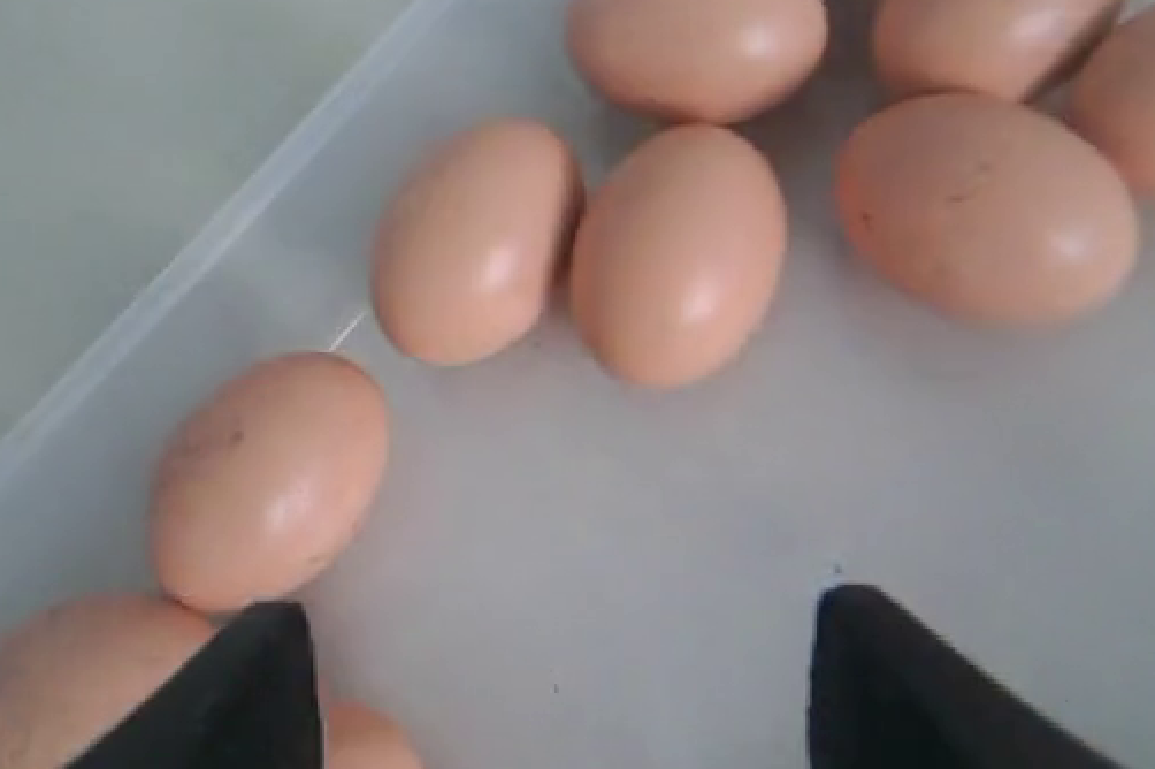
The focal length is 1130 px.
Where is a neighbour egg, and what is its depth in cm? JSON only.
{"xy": [679, 245], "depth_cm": 22.1}
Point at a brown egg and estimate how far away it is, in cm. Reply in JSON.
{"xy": [700, 26], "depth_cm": 24.2}
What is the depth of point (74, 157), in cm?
31.0
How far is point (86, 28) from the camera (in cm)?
32.5
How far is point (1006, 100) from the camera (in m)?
0.22
